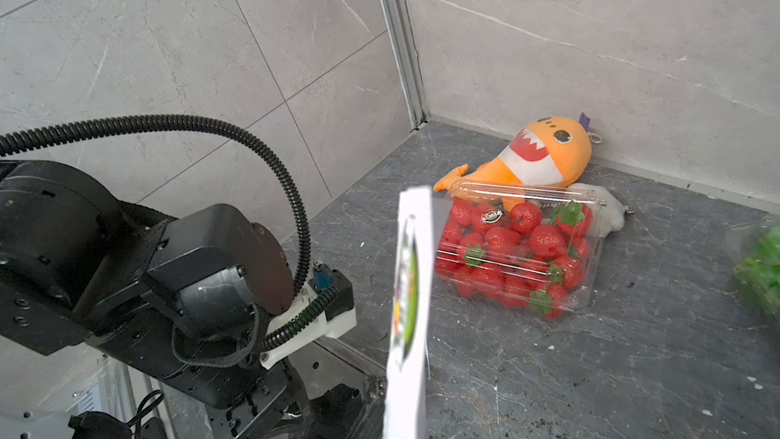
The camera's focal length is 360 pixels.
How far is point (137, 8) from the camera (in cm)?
50.0
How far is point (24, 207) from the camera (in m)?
0.161
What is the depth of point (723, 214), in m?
0.448
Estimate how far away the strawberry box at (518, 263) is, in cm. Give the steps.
Real size ≈ 16.6 cm
Endpoints: (513, 308), (528, 186)
Size in the image = √((528 − 513)² + (308 − 186)²) = 123 px
Depth = focal length × real size ÷ size in the image = 360 × 16.6 ÷ 123 = 48.6 cm
